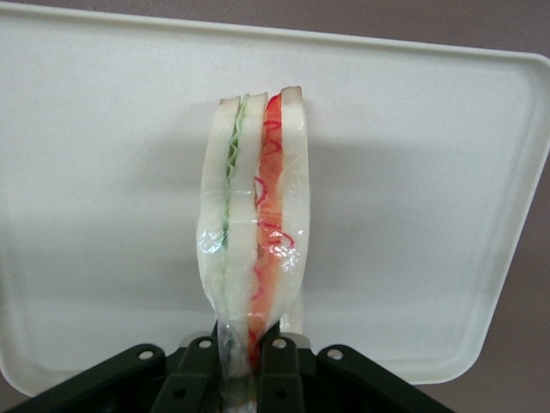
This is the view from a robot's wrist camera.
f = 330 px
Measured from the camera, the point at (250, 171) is 13.7cm away.
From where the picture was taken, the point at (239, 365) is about 11.1cm away.
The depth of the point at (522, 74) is 21.8cm.
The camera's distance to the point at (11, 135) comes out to 19.8cm.
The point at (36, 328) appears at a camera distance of 24.3cm.
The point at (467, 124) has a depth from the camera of 22.5cm.
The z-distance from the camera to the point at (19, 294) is 23.3cm.
